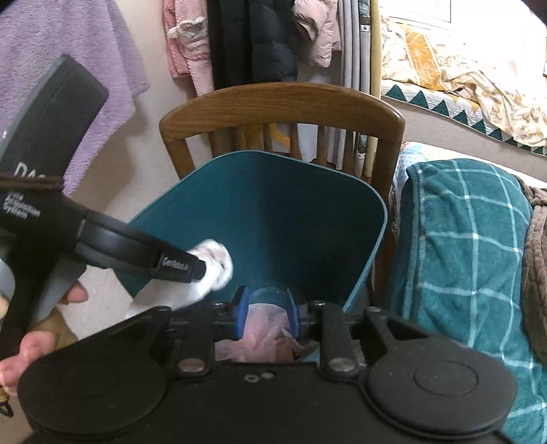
The distance from the camera to pixel x=226, y=95 is 40.3 centimetres.
The distance from the camera to pixel x=398, y=100 is 108.0 centimetres.
The distance from the camera to pixel x=76, y=154 is 42.3 centimetres.
The distance from the camera to pixel x=271, y=19 is 55.9 centimetres.
The distance from the camera to pixel x=480, y=318 is 26.0 centimetres.
The distance from the camera to pixel x=364, y=168 is 132.3 centimetres.
In this image, the depth of pixel x=458, y=196 is roughly 38.5 centimetres.
